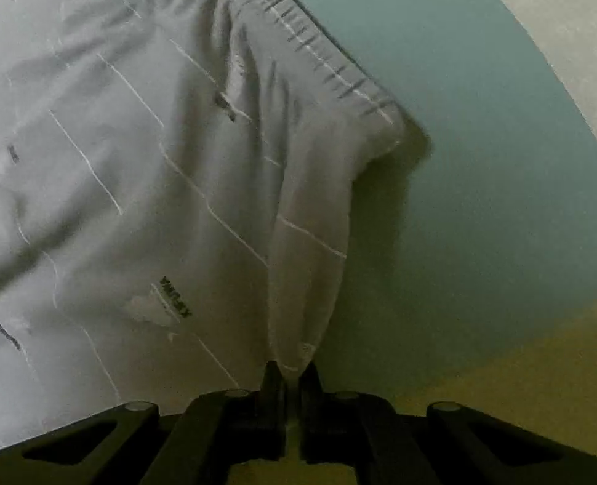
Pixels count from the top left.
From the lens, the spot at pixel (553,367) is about 13 centimeters away.
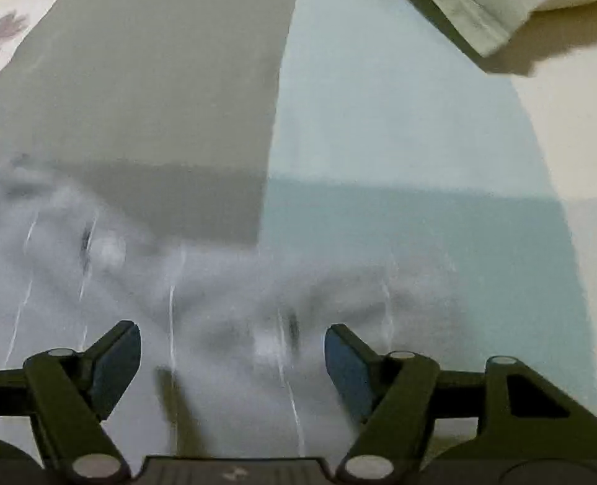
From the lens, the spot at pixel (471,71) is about 31 centimeters away.
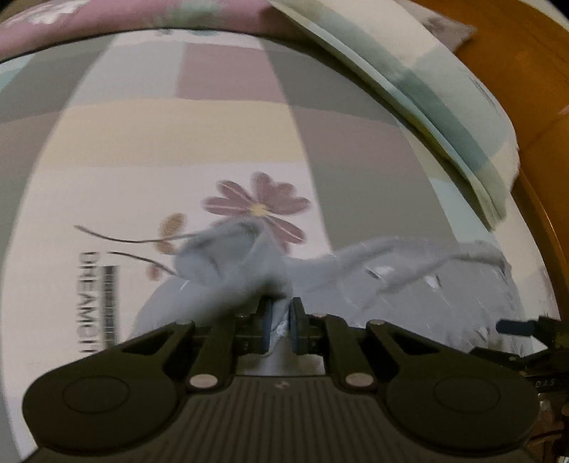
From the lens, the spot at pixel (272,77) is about 41 centimeters away.
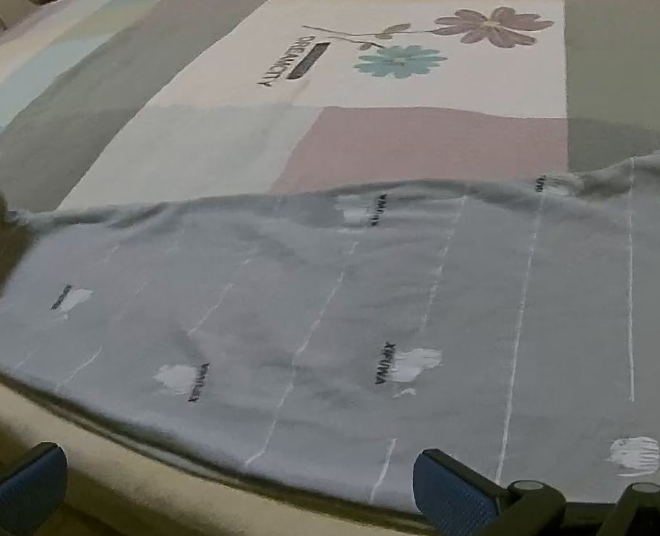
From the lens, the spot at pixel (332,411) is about 20 centimeters away.
